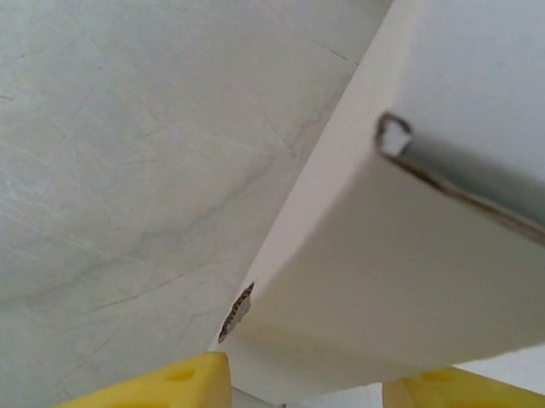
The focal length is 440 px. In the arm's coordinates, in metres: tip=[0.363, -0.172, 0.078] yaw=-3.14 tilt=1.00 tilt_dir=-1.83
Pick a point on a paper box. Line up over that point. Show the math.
Paper box: pixel (474, 212)
Spot straight below the gripper: (306, 377)
Error right in the picture ≈ -0.010 m (measured in the arm's xy plane; from this camera angle, the point appears right of the landing spot)
Error up in the picture ≈ 0.006 m
Picture right, in the arm's axes = (cos(yaw), sin(yaw)) = (cos(-3.14), sin(-3.14)) = (-1.000, -0.002)
Picture up, in the arm's axes = (-sin(yaw), cos(yaw)) = (0.002, -1.000)
Move = error right × picture right + error up × picture up = -0.010 × (-1.000, -0.002) + 0.006 × (0.002, -1.000) = (0.010, -0.006) m
Target = tip + move = (0.363, -0.172) + (0.010, -0.006) = (0.373, -0.178) m
Distance to move = √(0.010² + (-0.006)²) = 0.012 m
Already lined up (within 0.02 m)? 0.012 < 0.02, so yes
